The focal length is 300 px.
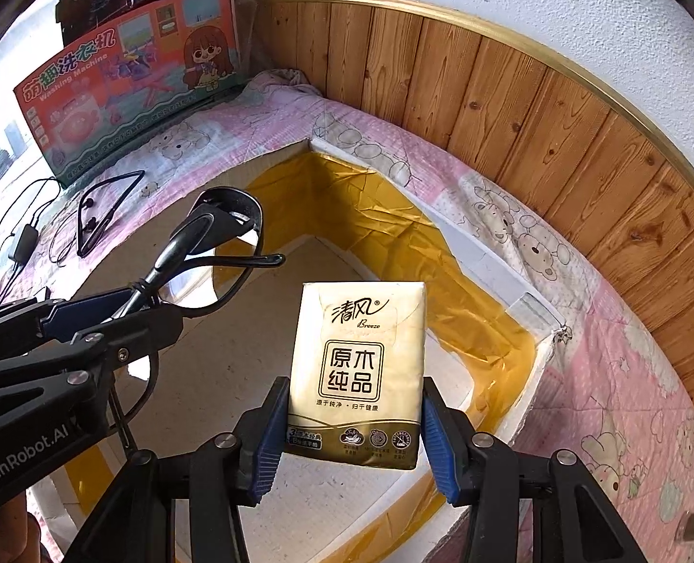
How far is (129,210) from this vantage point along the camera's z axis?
32.7 cm

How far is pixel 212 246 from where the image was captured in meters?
0.121

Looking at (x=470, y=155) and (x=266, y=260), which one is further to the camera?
(x=470, y=155)

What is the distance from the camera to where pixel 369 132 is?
41.8cm

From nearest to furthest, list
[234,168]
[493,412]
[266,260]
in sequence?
[266,260] → [493,412] → [234,168]

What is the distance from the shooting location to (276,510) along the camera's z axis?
0.555 ft

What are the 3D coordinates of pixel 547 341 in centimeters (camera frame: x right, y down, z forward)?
(11.5, 3.2, 13.9)

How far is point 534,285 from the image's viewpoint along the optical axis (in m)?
0.300

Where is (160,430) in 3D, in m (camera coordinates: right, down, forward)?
(-0.160, 0.122, 0.191)

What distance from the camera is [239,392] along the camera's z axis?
0.218 metres

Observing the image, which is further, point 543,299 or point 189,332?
point 189,332

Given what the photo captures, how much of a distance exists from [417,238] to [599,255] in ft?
1.109

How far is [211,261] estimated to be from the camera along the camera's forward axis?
11.9cm

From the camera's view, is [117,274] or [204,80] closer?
[117,274]

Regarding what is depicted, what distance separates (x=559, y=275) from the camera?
0.309m

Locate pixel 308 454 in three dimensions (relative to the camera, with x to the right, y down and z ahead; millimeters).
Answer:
(-14, 63, 94)

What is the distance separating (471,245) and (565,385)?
208mm

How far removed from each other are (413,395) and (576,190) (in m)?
0.384

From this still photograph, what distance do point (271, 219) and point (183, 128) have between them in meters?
0.383

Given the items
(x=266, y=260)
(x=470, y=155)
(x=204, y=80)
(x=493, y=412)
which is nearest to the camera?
(x=266, y=260)

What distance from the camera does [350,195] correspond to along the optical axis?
0.221 m

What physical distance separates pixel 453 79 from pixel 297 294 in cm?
36.3

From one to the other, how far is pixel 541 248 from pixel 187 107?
0.728 metres
